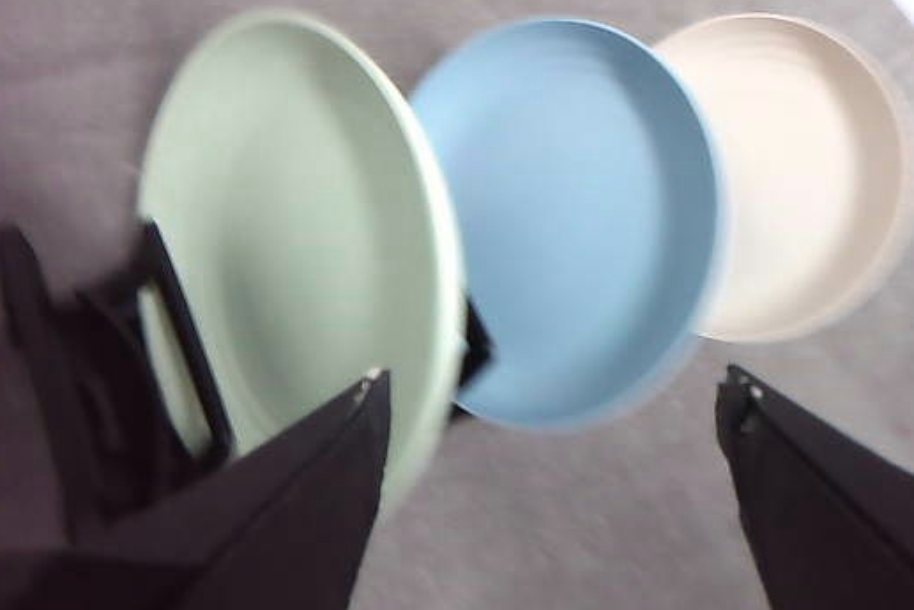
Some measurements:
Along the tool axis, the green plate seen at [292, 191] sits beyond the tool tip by 206 millimeters.
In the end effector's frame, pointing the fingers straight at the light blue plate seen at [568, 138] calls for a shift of 6 millimeters to the right and 27 millimeters down.
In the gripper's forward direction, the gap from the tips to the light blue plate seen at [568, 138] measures 288 millimeters.
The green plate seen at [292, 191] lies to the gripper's left.
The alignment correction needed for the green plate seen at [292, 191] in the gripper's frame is 110 millimeters to the left and 30 millimeters down.
